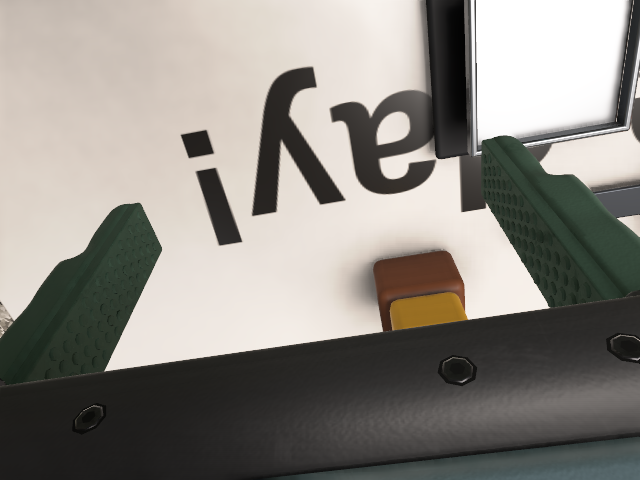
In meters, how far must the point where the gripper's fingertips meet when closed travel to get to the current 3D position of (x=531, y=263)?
0.07

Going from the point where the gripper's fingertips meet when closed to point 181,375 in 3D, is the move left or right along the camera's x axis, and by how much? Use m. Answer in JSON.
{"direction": "left", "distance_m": 0.017}

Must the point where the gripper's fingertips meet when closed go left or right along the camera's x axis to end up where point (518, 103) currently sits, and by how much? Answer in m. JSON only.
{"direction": "right", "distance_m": 0.131}

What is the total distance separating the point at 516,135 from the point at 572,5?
79 millimetres

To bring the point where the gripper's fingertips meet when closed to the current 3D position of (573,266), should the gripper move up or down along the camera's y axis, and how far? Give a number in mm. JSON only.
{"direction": "down", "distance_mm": 19}

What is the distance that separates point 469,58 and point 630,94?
4.11 inches

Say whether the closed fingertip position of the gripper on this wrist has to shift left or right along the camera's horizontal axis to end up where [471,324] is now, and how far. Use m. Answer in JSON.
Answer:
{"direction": "right", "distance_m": 0.024}

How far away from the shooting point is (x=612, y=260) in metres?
0.09

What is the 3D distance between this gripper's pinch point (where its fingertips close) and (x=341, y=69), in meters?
0.21

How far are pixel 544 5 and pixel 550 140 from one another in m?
0.08

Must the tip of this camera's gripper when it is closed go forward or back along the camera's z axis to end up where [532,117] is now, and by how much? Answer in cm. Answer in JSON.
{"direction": "forward", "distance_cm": 14.9}

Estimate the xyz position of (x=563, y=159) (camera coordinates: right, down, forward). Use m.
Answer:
(0.193, -0.064, 0.364)

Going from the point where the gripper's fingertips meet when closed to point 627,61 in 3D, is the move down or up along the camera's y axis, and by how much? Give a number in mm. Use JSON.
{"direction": "up", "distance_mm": 94}

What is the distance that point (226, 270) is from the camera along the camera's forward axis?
0.42m

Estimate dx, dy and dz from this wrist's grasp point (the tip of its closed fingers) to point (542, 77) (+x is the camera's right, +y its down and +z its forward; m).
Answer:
(0.143, -0.088, 0.136)

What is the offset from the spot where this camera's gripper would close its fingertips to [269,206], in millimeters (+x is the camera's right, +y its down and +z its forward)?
(-39, -14, 233)

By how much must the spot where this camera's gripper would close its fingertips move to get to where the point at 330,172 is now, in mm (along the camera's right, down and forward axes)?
(12, -40, 218)

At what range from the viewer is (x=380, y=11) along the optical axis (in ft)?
1.02

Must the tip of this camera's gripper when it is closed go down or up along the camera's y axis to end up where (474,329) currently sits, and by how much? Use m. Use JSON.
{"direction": "down", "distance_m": 0.026}

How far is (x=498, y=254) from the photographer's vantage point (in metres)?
0.41
